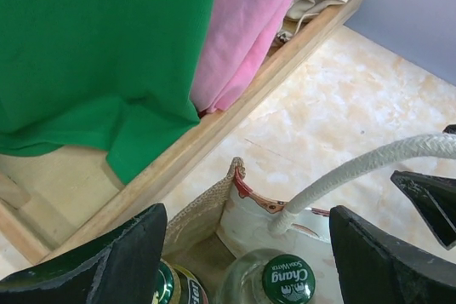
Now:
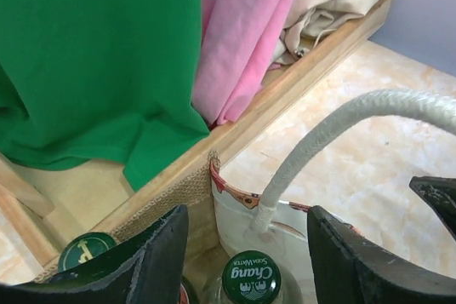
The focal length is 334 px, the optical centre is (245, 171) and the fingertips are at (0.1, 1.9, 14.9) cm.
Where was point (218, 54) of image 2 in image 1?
[216, 43]
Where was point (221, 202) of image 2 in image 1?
[240, 205]
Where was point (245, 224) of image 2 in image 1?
[260, 225]
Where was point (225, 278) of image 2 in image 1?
[266, 282]
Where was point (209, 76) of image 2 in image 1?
[205, 66]
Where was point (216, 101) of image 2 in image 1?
[210, 91]
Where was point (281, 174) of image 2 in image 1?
[317, 189]
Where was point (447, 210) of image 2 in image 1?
[424, 203]
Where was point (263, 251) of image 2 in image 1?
[274, 247]
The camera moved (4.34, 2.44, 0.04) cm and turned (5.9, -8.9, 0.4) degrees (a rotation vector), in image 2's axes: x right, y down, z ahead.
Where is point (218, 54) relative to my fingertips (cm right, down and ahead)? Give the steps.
In image 1: (216, 43)
Lens distortion: small
With the camera's turn undone = (216, 43) rotated by (-5.9, 8.9, -0.4) degrees = (267, 81)
Shift in x = 267 - 218 = 49 px
Pixels from centre = 267 - 245 = 22 px
Depth = (focal length * move right - pixels from centre * move ahead) / shift = (334 * 4.34 - 22 * 0.04) / 49 = (1449.56 - 0.88) / 49 = 1448.68 / 49 = 29.6 cm
Right of the camera ~ -2.5 cm
Down from the camera ~ -10.5 cm
From the fingertips = (right, down, depth) - fingertips = (-2.5, -10.5, 29.6) - (0.1, 1.9, 14.9) = (-2.6, -12.4, 14.7) cm
Between the fingers? no
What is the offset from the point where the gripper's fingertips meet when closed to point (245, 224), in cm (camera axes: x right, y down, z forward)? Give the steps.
In image 1: (260, 225)
Lens distortion: small
With the camera's turn undone = (260, 225) rotated by (-5.9, 8.9, -0.4) degrees = (314, 262)
Shift in x = 314 - 245 = 69 px
Pixels from centre = 314 - 245 = 69 px
Depth = (focal length * move right - pixels from centre * move ahead) / shift = (334 * 4.34 - 69 * 0.04) / 69 = (1449.56 - 2.76) / 69 = 1446.8 / 69 = 21.0 cm
Right of the camera = (x - centre x) * depth / focal length = (245 - 245) * 21.0 / 334 = 0.0 cm
Down from the camera = (y - centre y) * depth / focal length = (224 - 171) * 21.0 / 334 = 3.3 cm
From the fingertips = (right, down, depth) - fingertips = (0.0, 3.3, 21.0) - (0.1, 1.9, 14.9) = (-0.1, 1.4, 6.1) cm
Between the fingers? no
